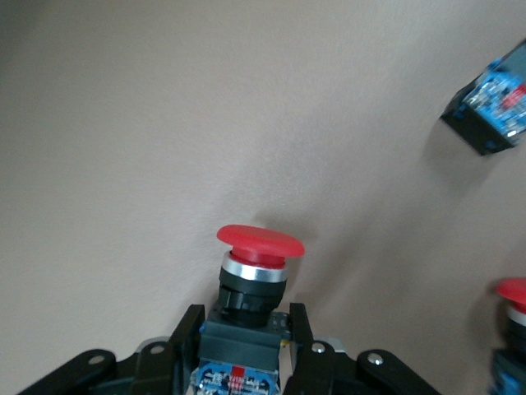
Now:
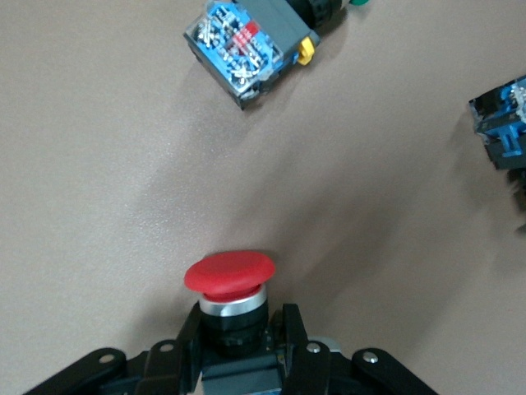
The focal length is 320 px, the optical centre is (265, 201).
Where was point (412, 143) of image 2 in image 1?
out of view
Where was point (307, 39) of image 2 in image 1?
out of view
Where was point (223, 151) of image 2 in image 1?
[467, 192]
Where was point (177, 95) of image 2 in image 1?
[425, 148]
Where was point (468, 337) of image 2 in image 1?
out of view
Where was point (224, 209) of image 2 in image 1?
[472, 241]
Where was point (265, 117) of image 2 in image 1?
[502, 160]
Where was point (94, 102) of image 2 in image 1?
[358, 158]
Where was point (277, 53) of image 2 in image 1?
out of view
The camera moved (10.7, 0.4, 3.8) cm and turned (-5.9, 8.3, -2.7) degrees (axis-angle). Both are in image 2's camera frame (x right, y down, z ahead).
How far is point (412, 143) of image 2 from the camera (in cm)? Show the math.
Same point in image 1: out of view, so can't triangulate
Depth: about 15.9 cm
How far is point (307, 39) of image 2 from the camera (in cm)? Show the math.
Same point in image 1: out of view, so can't triangulate
Depth: about 12.7 cm
